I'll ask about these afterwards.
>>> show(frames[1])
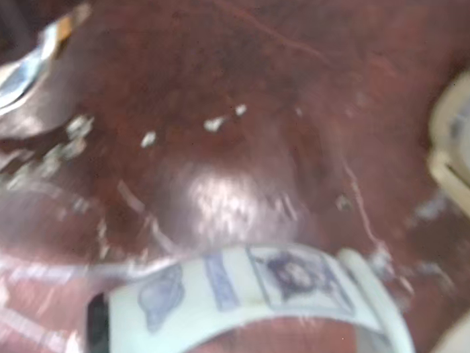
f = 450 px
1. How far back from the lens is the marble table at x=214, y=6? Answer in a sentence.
The marble table at x=214, y=6 has a depth from the camera of 9.3 centimeters.
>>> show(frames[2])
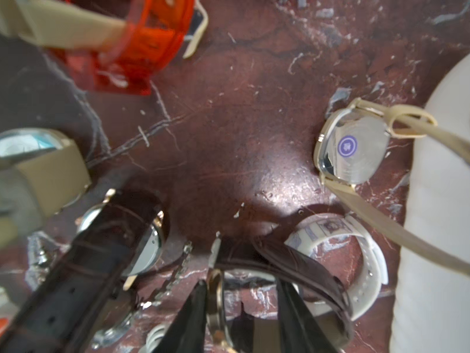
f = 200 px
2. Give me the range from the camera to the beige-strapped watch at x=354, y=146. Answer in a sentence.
The distance between the camera and the beige-strapped watch at x=354, y=146 comes out to 9.4 centimeters.
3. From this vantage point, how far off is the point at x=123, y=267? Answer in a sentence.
From where the picture was taken, the point at x=123, y=267 is about 7.0 centimeters away.
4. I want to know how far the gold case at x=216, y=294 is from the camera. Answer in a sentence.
The gold case at x=216, y=294 appears at a camera distance of 8.4 centimeters.
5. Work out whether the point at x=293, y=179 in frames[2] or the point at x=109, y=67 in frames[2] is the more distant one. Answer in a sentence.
Comparing how far the point at x=293, y=179 in frames[2] and the point at x=109, y=67 in frames[2] are from the camera, the farther is the point at x=293, y=179 in frames[2].
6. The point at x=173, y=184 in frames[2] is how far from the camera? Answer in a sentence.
The distance between the camera and the point at x=173, y=184 in frames[2] comes out to 10.2 centimeters.
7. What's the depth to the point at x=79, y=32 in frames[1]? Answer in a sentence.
The point at x=79, y=32 in frames[1] appears at a camera distance of 9.0 centimeters.
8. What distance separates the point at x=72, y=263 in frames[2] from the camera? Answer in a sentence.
Relative to the camera, the point at x=72, y=263 in frames[2] sits at a depth of 6.3 centimeters.
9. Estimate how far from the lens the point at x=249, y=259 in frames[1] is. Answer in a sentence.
From the lens, the point at x=249, y=259 in frames[1] is about 8.9 centimeters away.
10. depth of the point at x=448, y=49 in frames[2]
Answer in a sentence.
The camera sees the point at x=448, y=49 in frames[2] at a depth of 9.0 centimeters.
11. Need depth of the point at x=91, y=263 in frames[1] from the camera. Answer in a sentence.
From the lens, the point at x=91, y=263 in frames[1] is about 11.6 centimeters away.
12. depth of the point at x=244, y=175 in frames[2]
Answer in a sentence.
The depth of the point at x=244, y=175 in frames[2] is 10.3 centimeters.
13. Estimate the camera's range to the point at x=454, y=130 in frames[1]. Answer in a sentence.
Looking through the camera, the point at x=454, y=130 in frames[1] is about 11.0 centimeters away.
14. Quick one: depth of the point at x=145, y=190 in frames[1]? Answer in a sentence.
The z-distance from the camera to the point at x=145, y=190 in frames[1] is 10.9 centimeters.
